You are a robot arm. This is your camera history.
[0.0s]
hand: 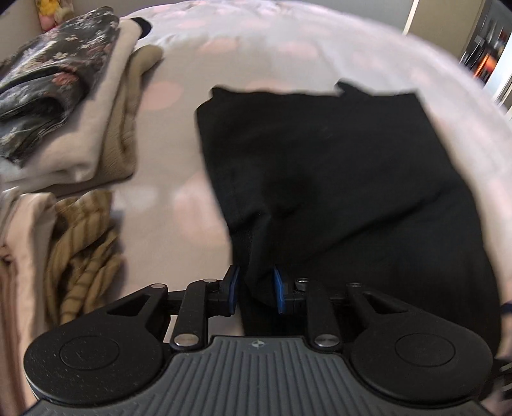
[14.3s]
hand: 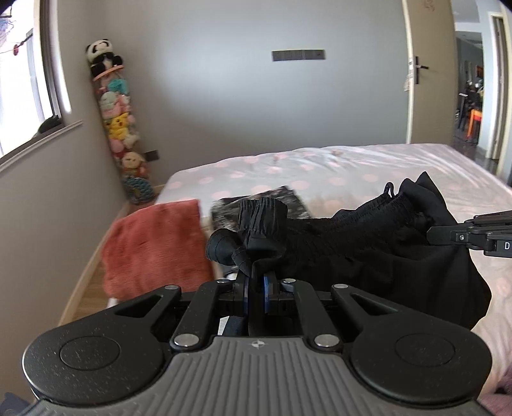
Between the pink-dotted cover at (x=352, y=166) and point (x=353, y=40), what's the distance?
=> 1319 mm
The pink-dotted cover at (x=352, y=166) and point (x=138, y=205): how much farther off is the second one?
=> 926 mm
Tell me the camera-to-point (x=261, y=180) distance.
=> 992 mm
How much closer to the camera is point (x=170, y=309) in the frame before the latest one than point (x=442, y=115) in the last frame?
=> 1571 mm
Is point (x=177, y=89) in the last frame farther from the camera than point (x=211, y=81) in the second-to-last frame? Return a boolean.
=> true
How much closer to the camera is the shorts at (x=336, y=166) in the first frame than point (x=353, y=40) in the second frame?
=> 1233 mm
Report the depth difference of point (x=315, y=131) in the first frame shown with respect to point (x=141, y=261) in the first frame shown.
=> 55 mm
